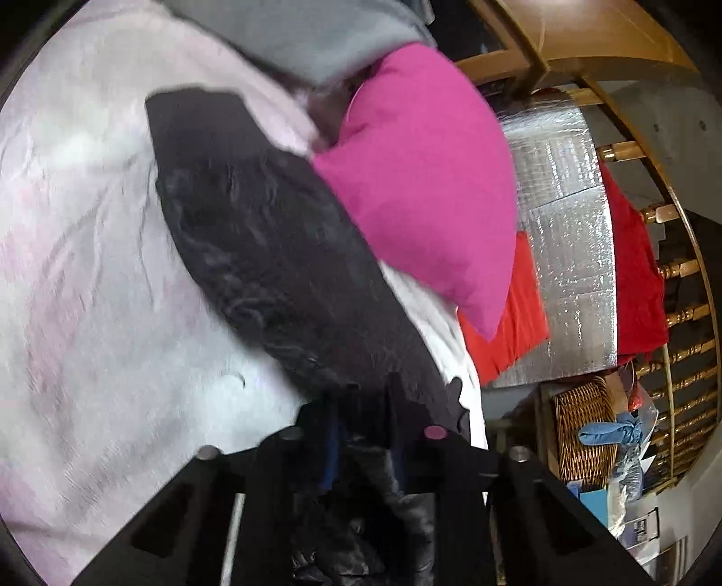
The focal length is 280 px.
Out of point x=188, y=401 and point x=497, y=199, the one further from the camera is point x=497, y=199.
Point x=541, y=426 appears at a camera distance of 80.7 centimeters.
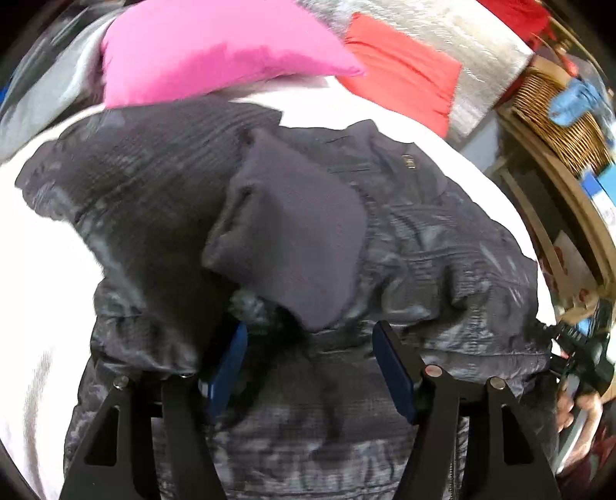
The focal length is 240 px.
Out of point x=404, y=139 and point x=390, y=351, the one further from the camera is point x=404, y=139.
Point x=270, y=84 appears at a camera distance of 30.3 centimeters.
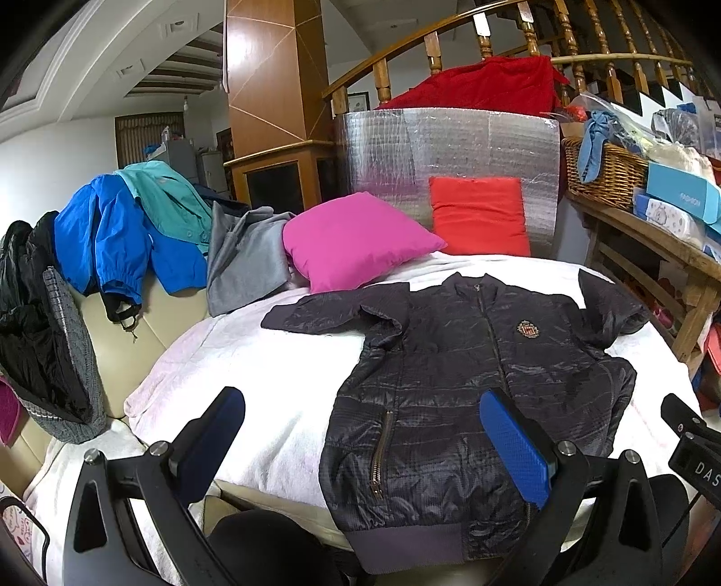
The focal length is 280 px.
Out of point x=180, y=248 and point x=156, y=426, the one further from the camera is point x=180, y=248.
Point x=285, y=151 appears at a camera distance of 100.5 centimeters.
